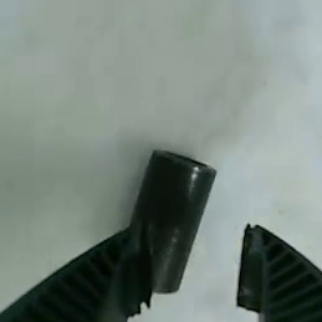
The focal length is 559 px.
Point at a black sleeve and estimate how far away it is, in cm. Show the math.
Location: (174, 218)
Edge pixels: (134, 212), (196, 233)
Apparent size = √((196 − 134)² + (233 − 212)²) = 65 px
Actual size ≈ 1.7 cm
Depth = focal length × actual size / apparent size = 559 × 1.7 / 65 = 14.6 cm
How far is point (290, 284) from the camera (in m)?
0.107
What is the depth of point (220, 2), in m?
0.154
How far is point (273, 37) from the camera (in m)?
0.156
